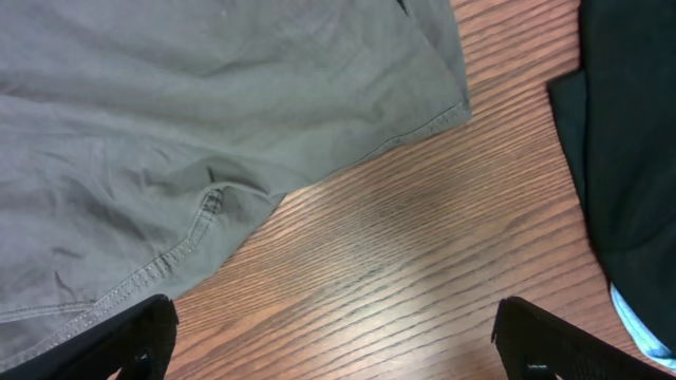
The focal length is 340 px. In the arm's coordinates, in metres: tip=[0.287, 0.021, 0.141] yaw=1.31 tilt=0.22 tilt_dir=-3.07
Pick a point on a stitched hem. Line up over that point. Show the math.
Stitched hem: pixel (158, 269)
Spot straight below the gripper: (351, 191)
Error right in the picture ≈ -0.153 m
Error up in the picture ≈ -0.069 m
Picture right, in the arm's axes = (cos(yaw), sin(yaw)) = (cos(1.31), sin(1.31)) = (0.258, 0.966)
Picture up, in the arm's axes = (-sin(yaw), cos(yaw)) = (-0.966, 0.258)
Move = error right * picture right + error up * picture up = -0.153 * (0.258, 0.966) + (-0.069) * (-0.966, 0.258) = (0.027, -0.166) m
Target = tip + move = (0.287, 0.021) + (0.027, -0.166) = (0.314, -0.145) m
Length of the move = sqrt(0.027^2 + (-0.166)^2) = 0.168 m
Lined up before the move (within 0.02 m)? 0.168 >= 0.02, so no
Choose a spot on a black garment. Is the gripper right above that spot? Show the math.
Black garment: pixel (614, 99)
Spot straight below the gripper: (351, 191)
Error right in the picture ≈ 0.157 m
Error up in the picture ≈ 0.063 m
Picture right, in the arm's axes = (cos(yaw), sin(yaw)) = (cos(1.31), sin(1.31)) = (0.258, 0.966)
Picture up, in the arm's axes = (-sin(yaw), cos(yaw)) = (-0.966, 0.258)
Move = error right * picture right + error up * picture up = 0.157 * (0.258, 0.966) + 0.063 * (-0.966, 0.258) = (-0.020, 0.168) m
Target = tip + move = (0.287, 0.021) + (-0.020, 0.168) = (0.267, 0.189) m
Length of the move = sqrt((-0.020)^2 + 0.168^2) = 0.169 m
Lined up (within 0.02 m)? 0.169 >= 0.02, so no
